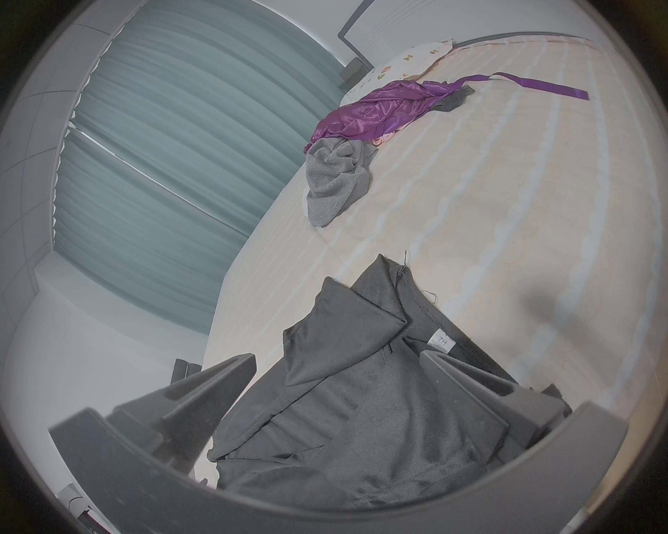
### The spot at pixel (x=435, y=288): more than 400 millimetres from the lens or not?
No

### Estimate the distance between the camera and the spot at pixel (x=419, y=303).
~160 millimetres

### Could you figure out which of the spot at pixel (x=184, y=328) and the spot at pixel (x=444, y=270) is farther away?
The spot at pixel (x=184, y=328)

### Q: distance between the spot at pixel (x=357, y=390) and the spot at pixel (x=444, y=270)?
~144 millimetres

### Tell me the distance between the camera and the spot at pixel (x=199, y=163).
~1110 millimetres

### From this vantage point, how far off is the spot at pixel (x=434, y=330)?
~140 millimetres

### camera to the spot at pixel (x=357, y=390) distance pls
~152 millimetres

